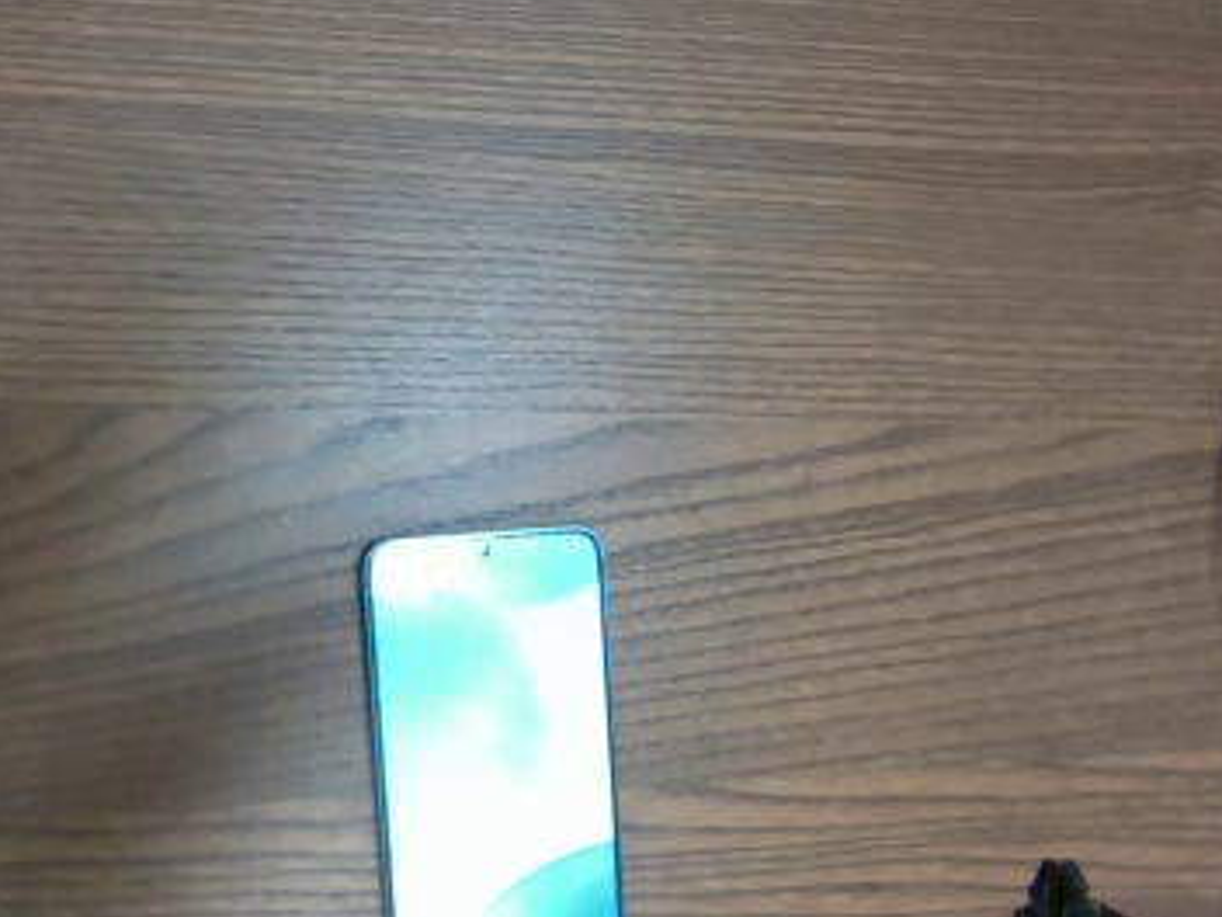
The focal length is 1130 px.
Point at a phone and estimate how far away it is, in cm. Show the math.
Pixel: (487, 599)
Edge pixels: (380, 792), (612, 779)
Size in the image = sqrt((612 - 380)^2 + (792 - 779)^2) = 232 px
True size ≈ 7.3 cm
Distance = focal length * true size / size in the image = 1130 * 7.3 / 232 = 35.6 cm
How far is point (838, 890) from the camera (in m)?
0.387
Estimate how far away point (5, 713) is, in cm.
32.7
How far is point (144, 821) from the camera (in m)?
0.337
